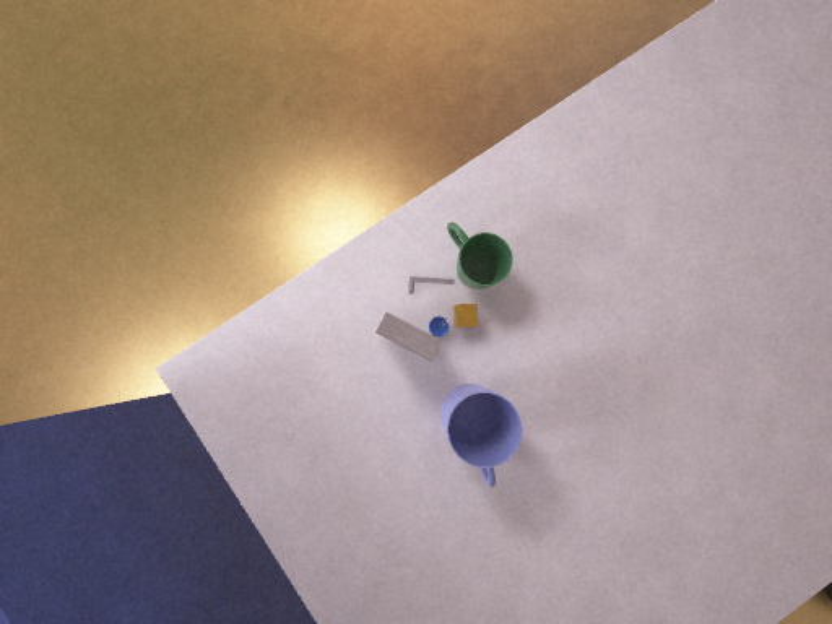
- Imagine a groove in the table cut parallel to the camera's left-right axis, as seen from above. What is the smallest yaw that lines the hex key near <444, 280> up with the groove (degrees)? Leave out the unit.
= 4
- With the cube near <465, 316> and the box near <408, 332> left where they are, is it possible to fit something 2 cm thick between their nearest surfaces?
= yep
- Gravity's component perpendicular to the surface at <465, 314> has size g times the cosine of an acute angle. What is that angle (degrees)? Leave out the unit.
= 0
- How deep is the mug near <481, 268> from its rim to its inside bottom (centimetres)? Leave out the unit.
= 7
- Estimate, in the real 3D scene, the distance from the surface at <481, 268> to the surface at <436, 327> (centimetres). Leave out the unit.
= 11
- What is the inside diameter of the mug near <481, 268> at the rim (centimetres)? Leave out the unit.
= 7
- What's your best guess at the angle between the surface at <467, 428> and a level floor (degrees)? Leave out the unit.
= 0
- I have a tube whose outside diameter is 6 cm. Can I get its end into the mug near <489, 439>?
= yep
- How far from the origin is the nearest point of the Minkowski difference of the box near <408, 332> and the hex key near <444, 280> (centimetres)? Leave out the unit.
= 5
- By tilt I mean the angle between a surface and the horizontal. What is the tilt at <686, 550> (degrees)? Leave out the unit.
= 0
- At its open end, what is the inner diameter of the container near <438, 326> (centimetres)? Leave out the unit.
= 3
